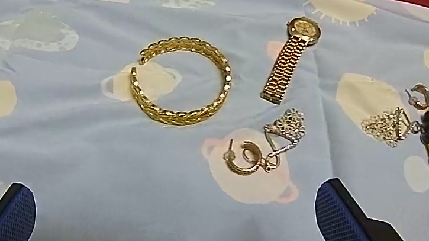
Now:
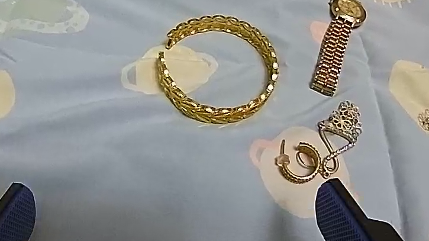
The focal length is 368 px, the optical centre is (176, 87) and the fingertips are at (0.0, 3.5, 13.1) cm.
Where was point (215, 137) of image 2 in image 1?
[174, 136]
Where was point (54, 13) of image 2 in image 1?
[50, 35]
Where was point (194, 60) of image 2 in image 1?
[162, 74]
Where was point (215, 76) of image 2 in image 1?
[178, 87]
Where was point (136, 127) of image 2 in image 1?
[111, 126]
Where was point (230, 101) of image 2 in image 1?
[187, 107]
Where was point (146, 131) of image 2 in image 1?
[118, 129]
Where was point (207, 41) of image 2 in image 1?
[174, 58]
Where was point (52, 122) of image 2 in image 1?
[45, 121]
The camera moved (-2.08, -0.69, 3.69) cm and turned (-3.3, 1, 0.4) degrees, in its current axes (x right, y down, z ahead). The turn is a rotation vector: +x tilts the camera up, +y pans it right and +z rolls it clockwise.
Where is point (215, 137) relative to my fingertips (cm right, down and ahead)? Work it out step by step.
In image 1: (174, 136)
Lens distortion: small
With the camera's turn undone = (174, 136) rotated by (3.3, -1, -0.4) degrees = (168, 115)
Parallax in x = 168 − 215 = -47 px
Pixels from centre = 168 − 176 = -8 px
Depth = (focal length × move right − pixels from centre × move ahead) / parallax = (368 × (-2.08) − (-8) × 3.69) / (-47) = (-765.44 − (-29.52)) / (-47) = -735.92 / (-47) = 15.7 cm
Right of the camera = (x − centre x) × depth / focal length = (215 − 176) × 15.7 / 368 = 1.7 cm
Down from the camera = (y − centre y) × depth / focal length = (137 − 87) × 15.7 / 368 = 2.1 cm
From the fingertips = (right, down, depth) − fingertips = (1.7, 2.1, 15.7) − (0.0, 3.5, 13.1) = (1.7, -1.4, 2.6) cm
Is that point where the fingertips would close? no
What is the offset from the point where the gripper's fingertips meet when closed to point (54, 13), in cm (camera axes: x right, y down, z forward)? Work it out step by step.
In image 1: (50, 35)
Lens distortion: too large to triangulate
Depth by eye ≈ 18.7 cm
Right of the camera ≈ -6.5 cm
Down from the camera ≈ -3.9 cm
From the fingertips = (right, down, depth) − fingertips = (-6.5, -3.9, 18.7) − (0.0, 3.5, 13.1) = (-6.5, -7.4, 5.6) cm
Is that point where the fingertips would close? no
